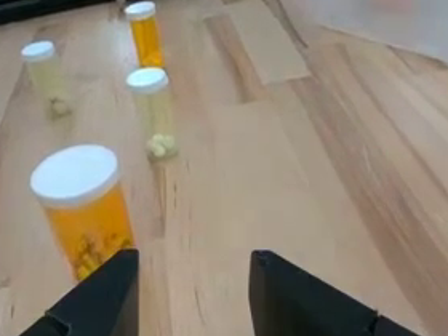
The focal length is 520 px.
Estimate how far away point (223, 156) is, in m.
0.361
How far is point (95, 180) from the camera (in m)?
0.251
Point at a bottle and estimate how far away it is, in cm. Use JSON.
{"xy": [149, 80], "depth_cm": 33.7}
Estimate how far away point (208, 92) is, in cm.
44.0
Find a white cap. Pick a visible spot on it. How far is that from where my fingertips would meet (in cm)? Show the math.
Where the fingertips would meet: pixel (204, 268), depth ≈ 10.9 cm
White cap: pixel (76, 176), depth ≈ 25.6 cm
Forward = object depth − fingertip depth = 25.6 − 10.9 = 14.7 cm
Right of the fingertips ≈ -4.9 cm
Down from the fingertips ≈ -2.0 cm
Straight-line distance = √(forward² + right² + down²) = √(14.7² + (-4.9)² + (-2.0)²) = 15.6 cm
